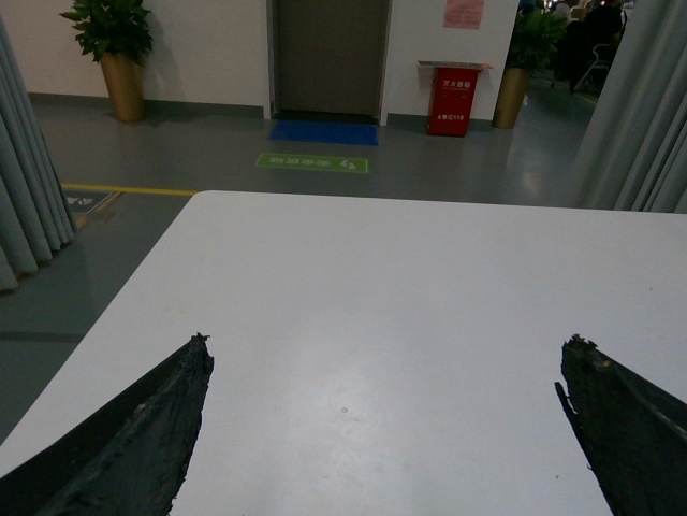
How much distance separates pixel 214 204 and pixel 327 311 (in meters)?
0.326

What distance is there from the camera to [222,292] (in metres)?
0.480

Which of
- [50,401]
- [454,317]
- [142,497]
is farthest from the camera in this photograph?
[454,317]

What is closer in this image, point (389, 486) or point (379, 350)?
point (389, 486)

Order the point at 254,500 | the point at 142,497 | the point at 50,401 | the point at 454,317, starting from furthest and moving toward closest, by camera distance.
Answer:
1. the point at 454,317
2. the point at 50,401
3. the point at 254,500
4. the point at 142,497

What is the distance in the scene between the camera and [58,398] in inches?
13.39

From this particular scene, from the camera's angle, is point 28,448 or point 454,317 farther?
point 454,317

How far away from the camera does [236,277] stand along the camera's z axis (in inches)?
19.96

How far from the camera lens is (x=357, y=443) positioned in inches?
12.34

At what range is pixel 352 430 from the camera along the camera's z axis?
1.059ft

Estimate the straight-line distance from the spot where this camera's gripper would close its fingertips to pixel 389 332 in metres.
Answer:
0.333

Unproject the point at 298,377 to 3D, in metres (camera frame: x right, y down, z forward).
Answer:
(-0.038, 0.097, 0.369)

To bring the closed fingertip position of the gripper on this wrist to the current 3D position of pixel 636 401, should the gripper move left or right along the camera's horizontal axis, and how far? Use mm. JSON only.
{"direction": "right", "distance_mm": 44}

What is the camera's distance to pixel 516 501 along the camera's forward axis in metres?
0.279

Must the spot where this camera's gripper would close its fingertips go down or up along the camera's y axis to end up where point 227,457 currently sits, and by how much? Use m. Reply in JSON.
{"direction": "down", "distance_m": 0.114}

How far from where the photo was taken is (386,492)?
0.281 metres

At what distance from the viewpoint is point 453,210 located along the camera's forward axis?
0.696 metres

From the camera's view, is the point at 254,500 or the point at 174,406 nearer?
the point at 174,406

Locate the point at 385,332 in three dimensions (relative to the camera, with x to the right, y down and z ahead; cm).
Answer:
(4.2, 6.8, 42.9)

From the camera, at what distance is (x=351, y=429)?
324 mm

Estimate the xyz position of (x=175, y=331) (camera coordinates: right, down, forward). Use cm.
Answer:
(-16.4, 6.6, 41.8)

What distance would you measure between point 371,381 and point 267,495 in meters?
0.129

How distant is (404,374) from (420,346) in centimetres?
4.3

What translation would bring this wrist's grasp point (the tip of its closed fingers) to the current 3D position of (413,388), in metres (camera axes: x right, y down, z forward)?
(0.051, 0.084, 0.261)

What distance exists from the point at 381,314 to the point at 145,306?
24.9cm

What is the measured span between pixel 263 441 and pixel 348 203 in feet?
1.490

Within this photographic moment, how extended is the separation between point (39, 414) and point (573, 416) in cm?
37.4
